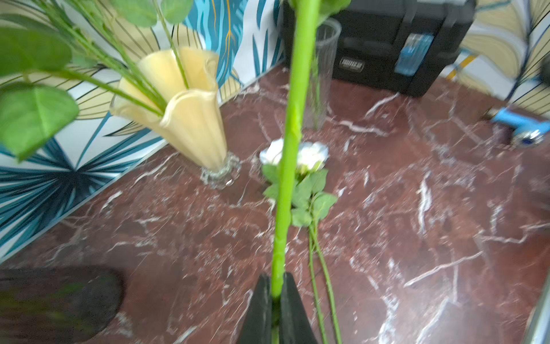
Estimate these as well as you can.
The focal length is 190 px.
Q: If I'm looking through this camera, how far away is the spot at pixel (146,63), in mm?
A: 280 millimetres
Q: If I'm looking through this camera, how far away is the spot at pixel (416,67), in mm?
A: 436 millimetres
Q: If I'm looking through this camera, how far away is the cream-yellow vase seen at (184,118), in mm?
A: 247 millimetres
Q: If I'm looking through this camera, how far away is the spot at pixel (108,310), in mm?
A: 320 millimetres
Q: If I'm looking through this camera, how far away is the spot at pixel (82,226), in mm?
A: 417 millimetres
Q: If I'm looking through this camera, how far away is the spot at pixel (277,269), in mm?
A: 76 millimetres
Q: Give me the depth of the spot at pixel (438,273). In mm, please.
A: 315 millimetres
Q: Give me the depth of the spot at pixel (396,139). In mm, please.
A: 449 millimetres
